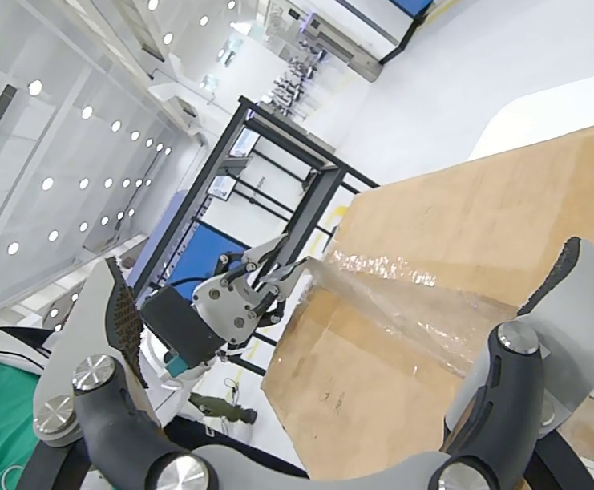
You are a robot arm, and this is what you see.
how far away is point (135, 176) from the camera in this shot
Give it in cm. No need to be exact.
612 centimetres.
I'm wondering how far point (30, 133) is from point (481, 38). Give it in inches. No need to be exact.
199 inches.
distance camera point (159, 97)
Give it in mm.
5640 millimetres.
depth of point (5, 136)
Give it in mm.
4534 millimetres.
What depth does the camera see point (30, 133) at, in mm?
4850 millimetres.
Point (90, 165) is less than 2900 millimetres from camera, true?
Nope.
